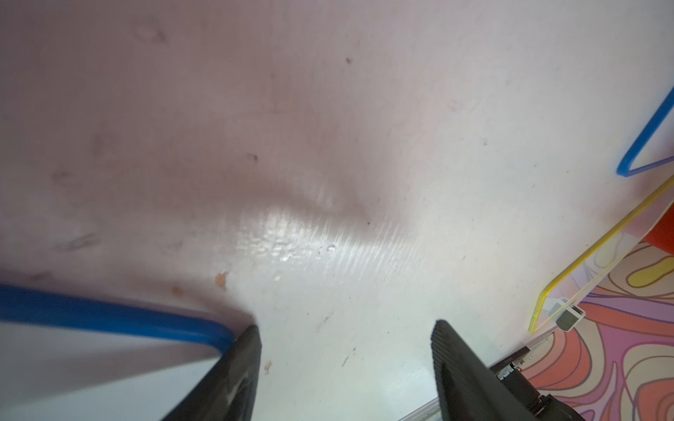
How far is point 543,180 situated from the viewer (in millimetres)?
145

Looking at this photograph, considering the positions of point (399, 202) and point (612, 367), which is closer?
point (399, 202)

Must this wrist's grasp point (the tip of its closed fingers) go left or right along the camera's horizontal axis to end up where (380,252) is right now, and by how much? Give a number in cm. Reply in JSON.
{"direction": "right", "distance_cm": 1.9}

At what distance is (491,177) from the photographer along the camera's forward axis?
0.117 metres

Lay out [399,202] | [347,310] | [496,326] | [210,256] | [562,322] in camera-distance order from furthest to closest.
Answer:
[562,322] > [496,326] > [347,310] > [399,202] > [210,256]

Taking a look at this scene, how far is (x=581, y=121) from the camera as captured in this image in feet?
0.425

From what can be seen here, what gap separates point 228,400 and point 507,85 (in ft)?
0.458

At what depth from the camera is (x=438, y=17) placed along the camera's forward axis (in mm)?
64

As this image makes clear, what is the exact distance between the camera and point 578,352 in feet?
2.023

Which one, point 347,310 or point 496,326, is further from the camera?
point 496,326

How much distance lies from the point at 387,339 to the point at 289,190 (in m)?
0.137

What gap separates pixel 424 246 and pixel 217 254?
0.319ft

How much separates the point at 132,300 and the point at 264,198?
0.047 metres

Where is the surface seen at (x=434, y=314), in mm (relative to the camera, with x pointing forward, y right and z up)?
(179, 73, -77)

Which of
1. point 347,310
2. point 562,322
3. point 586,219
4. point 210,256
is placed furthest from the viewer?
point 562,322

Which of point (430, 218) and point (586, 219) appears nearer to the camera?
point (430, 218)

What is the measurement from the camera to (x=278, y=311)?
3.90 inches

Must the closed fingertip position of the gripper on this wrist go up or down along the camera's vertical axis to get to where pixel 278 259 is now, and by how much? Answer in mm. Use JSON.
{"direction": "up", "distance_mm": 33}

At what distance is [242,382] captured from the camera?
3.20 inches

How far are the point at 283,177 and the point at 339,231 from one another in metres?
0.032

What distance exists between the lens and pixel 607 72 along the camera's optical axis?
0.380 feet

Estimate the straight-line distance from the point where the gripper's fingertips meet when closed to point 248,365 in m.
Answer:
0.034

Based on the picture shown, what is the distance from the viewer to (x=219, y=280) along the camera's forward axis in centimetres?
7.8

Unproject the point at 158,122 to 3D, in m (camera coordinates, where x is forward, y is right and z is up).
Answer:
(0.050, -0.039, 0.017)

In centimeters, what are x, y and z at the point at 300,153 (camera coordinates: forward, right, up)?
(6.8, -1.1, 1.4)

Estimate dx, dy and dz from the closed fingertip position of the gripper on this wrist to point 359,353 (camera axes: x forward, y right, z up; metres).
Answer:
(0.059, 0.014, -0.040)

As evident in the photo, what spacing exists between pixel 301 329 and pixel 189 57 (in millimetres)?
107
